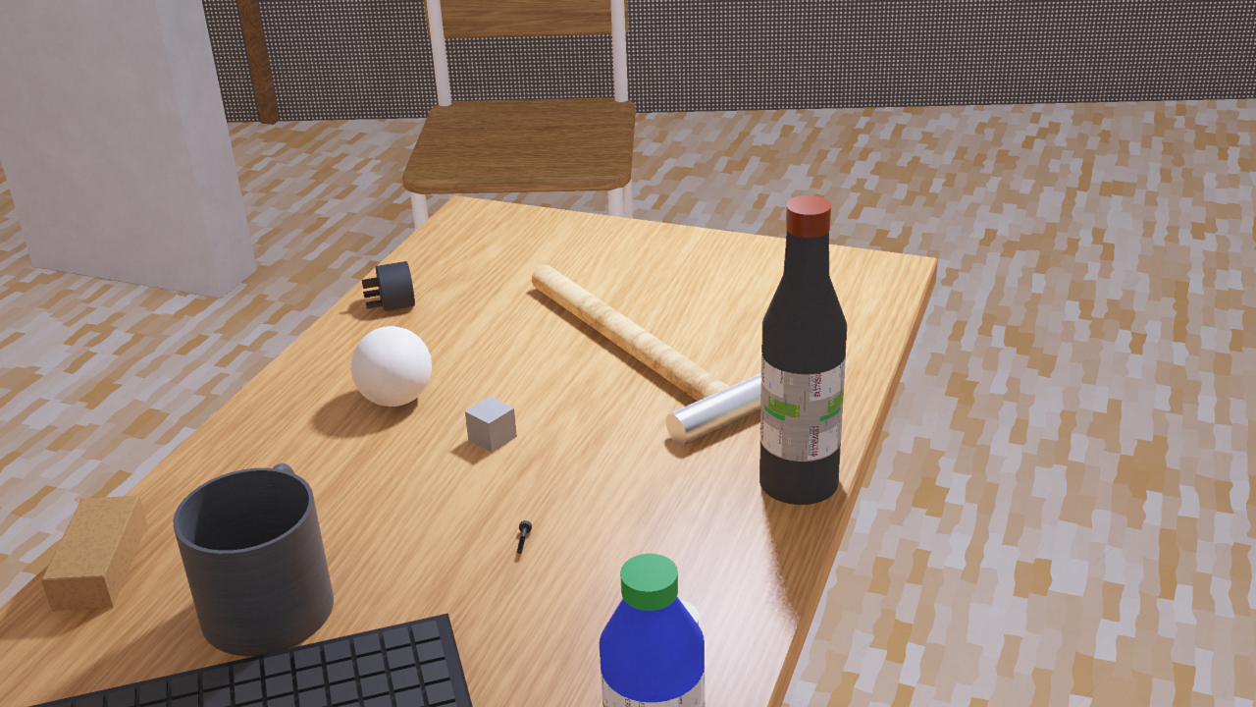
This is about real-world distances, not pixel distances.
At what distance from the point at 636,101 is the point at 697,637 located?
3.433 meters

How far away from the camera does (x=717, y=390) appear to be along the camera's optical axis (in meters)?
1.093

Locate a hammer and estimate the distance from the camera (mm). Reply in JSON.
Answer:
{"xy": [661, 359], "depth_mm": 1142}

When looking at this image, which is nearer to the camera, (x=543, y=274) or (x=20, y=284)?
(x=543, y=274)

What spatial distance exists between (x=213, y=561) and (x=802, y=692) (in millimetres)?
1348

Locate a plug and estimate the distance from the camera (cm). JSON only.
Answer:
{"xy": [391, 287], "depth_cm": 125.0}

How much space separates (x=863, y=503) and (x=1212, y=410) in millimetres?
758

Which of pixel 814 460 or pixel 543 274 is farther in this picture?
pixel 543 274

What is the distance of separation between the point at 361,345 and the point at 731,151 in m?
2.771

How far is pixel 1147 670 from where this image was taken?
2.042m

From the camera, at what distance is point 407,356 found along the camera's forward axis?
1.100 meters

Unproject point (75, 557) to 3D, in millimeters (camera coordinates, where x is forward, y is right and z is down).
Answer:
(936, -384, 141)

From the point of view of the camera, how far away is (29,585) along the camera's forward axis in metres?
0.957

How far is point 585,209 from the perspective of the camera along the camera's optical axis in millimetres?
3490

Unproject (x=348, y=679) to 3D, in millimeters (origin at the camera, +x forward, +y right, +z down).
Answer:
(844, -175, 204)

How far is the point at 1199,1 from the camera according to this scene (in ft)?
12.525

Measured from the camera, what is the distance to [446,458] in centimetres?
106.9

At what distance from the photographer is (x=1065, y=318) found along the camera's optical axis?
2.933 meters
